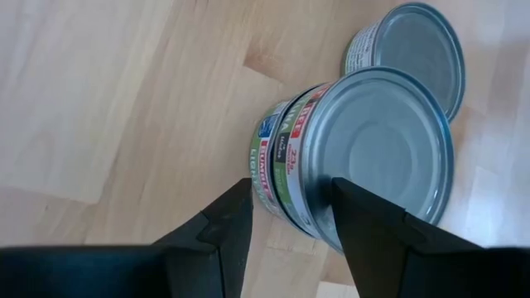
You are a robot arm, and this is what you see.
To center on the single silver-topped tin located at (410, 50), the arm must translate right.
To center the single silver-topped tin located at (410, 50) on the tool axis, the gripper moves 3.2 in right and 2.1 in up.
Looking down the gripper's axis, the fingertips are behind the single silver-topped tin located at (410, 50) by 3.3 in.
